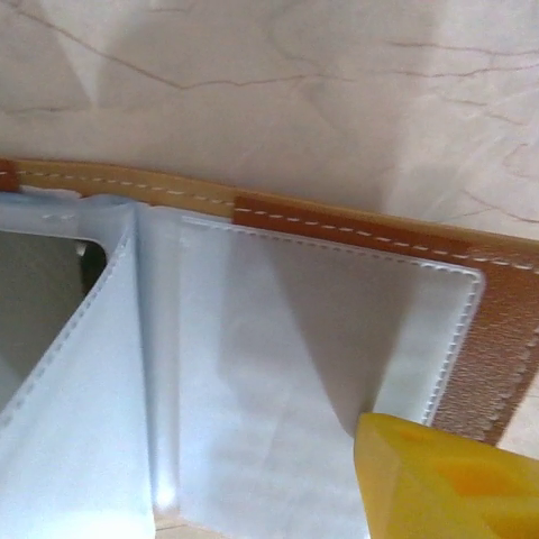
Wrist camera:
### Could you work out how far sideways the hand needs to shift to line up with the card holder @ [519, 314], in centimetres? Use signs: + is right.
5.3

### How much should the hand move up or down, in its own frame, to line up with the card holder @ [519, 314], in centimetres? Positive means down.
-2.8

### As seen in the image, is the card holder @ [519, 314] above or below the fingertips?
above

